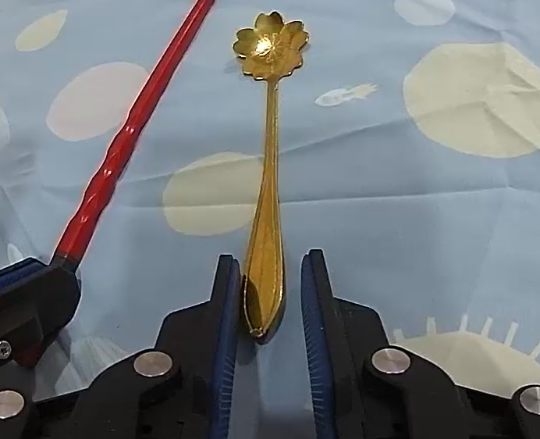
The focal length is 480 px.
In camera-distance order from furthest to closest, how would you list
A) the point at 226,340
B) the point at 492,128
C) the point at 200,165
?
the point at 200,165, the point at 492,128, the point at 226,340

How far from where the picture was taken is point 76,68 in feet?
0.683

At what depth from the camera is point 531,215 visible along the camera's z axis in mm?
120

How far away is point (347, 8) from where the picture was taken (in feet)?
0.592

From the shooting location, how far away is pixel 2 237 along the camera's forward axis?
167mm

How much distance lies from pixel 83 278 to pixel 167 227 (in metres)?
0.033

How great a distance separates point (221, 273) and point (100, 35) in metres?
0.162

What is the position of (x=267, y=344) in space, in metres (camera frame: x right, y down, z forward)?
(-0.001, 0.033, 0.124)

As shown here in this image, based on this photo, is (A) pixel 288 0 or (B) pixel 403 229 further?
(A) pixel 288 0

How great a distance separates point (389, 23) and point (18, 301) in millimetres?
160

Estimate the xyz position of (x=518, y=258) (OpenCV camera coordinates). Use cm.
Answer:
(6.5, 1.2, 11.6)

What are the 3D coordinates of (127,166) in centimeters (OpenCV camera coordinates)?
(-5.1, -1.8, 16.8)

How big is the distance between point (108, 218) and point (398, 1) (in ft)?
0.454

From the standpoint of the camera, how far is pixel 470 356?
0.108 m

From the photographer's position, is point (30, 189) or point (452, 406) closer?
point (452, 406)

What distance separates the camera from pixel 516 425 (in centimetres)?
6.7

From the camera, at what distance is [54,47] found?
225 millimetres

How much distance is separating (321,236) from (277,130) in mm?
43

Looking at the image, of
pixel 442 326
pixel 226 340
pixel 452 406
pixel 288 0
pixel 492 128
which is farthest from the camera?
pixel 288 0

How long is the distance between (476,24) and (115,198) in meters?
0.146

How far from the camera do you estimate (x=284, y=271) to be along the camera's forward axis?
13.2 cm

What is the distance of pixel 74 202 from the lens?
16.5 centimetres

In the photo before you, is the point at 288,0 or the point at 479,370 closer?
the point at 479,370
